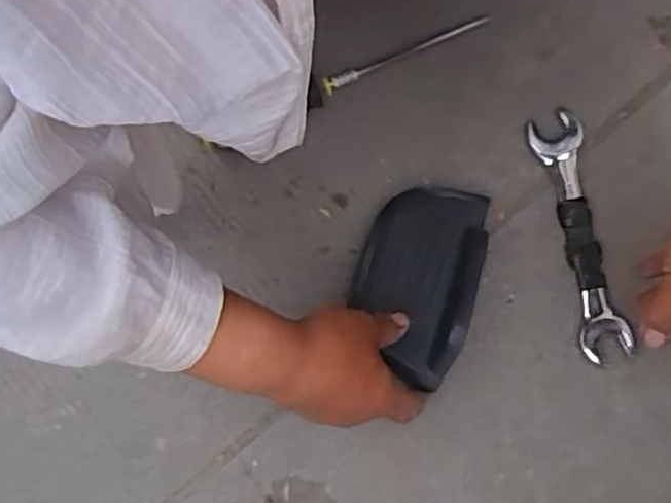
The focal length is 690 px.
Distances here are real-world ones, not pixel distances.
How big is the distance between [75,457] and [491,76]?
17.80 inches

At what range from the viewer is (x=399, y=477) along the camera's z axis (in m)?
0.512

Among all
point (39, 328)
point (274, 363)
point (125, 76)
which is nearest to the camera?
point (125, 76)

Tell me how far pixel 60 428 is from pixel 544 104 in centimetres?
46.8

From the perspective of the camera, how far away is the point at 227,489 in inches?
20.14

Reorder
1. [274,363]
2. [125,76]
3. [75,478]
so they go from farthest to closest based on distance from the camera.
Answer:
1. [75,478]
2. [274,363]
3. [125,76]

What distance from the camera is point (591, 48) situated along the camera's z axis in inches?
23.29

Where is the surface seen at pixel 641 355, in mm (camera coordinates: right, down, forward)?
(233, 81, 530)

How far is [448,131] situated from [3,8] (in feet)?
1.419

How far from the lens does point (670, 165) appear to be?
0.569 metres

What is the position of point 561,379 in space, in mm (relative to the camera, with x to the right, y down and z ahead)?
(172, 99, 528)

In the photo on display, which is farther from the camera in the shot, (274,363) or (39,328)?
(274,363)

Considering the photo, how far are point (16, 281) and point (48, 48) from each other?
0.481 ft

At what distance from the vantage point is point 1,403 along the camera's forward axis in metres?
0.523

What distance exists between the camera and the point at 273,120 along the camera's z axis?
0.289m

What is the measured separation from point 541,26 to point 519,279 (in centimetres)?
21.8

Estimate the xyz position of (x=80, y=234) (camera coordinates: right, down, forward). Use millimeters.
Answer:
(-119, -8, 318)

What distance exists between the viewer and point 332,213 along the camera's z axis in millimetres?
567

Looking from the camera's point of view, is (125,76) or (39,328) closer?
(125,76)

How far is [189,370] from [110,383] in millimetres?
195

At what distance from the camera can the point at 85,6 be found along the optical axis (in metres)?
0.201

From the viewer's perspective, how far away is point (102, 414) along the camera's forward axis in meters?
0.527
